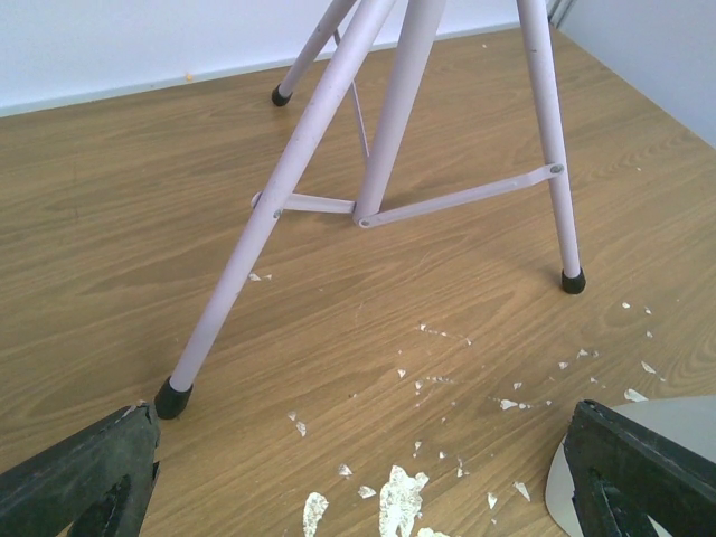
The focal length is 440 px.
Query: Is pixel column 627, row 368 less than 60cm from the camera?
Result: yes
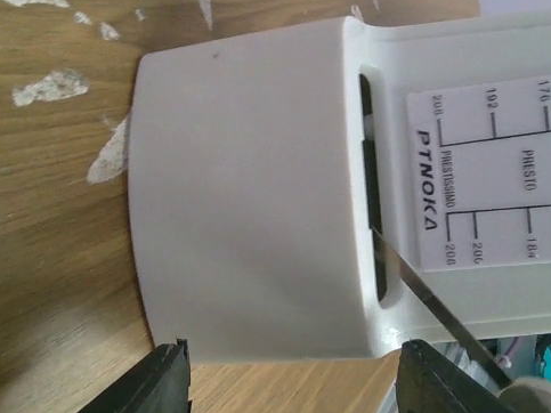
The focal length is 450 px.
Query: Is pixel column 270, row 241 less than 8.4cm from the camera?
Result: no
